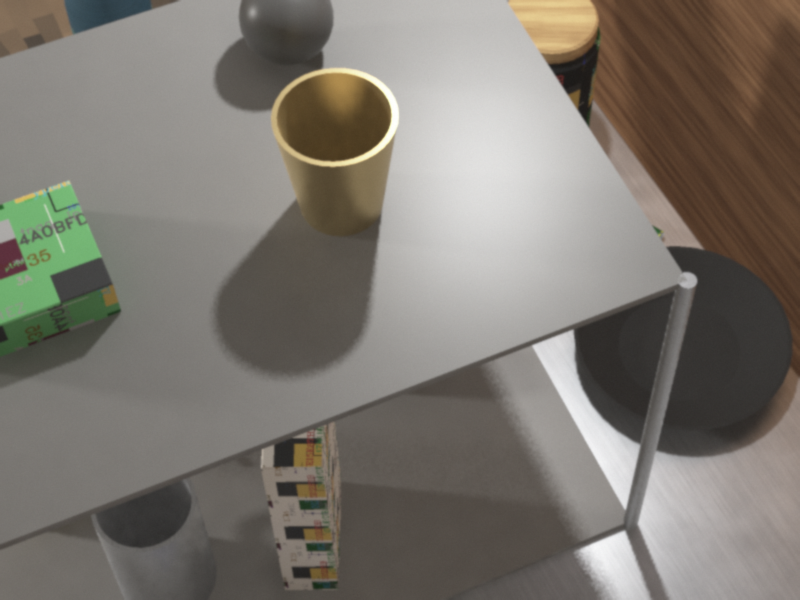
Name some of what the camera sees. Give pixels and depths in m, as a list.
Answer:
- plate (714, 352): 1.208 m
- cup (335, 133): 0.897 m

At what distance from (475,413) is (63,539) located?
0.311m

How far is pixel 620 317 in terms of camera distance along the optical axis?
4.016 ft

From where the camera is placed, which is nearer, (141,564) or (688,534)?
(141,564)

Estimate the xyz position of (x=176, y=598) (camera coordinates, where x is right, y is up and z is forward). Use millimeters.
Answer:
(-150, -200, 1068)

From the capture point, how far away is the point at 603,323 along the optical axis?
3.988ft

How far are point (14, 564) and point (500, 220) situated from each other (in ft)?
1.501

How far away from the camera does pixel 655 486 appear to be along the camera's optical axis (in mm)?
1151

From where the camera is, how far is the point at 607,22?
5.205 feet

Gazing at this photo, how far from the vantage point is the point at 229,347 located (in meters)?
0.858

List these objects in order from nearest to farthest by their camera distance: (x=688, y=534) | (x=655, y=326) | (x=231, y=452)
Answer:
(x=231, y=452) → (x=688, y=534) → (x=655, y=326)

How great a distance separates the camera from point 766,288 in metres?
1.216

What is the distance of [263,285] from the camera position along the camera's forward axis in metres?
0.880

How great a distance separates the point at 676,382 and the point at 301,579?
1.053ft

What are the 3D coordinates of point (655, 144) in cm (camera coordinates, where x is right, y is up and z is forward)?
(25.6, 15.6, 159.4)

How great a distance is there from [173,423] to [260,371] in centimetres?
5.4

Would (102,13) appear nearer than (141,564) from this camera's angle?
No

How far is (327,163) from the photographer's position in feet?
2.720
